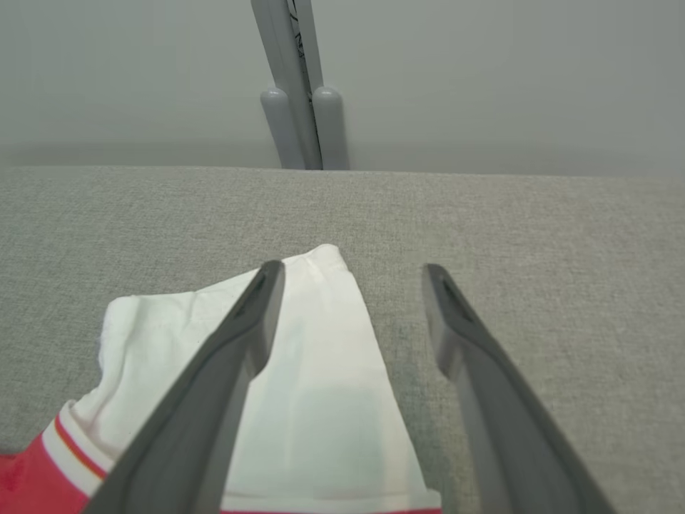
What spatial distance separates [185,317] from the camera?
16.7 centimetres

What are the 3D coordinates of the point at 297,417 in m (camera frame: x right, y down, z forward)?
(-0.019, 0.067, 0.148)

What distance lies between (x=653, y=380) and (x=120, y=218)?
29.7 cm

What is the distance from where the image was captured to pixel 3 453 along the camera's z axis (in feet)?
0.495

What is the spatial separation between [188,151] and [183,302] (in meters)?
0.478

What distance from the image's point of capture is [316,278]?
0.583 ft

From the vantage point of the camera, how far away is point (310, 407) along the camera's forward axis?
149mm

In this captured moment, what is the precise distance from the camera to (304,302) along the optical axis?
6.79 inches

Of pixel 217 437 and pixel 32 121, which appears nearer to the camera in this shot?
pixel 217 437

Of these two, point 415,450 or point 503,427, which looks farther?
point 415,450

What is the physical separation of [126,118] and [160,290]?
46.6cm

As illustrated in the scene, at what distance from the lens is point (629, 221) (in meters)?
0.190

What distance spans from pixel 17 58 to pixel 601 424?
70.2cm

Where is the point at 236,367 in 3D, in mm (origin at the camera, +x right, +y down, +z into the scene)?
(-22, 23, 74)

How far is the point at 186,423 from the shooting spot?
2.45 inches

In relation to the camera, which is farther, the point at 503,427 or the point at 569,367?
the point at 569,367

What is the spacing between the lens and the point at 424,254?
18.6 cm

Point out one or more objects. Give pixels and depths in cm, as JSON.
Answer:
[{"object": "grey post", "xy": [299, 86], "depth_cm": 45.5}]
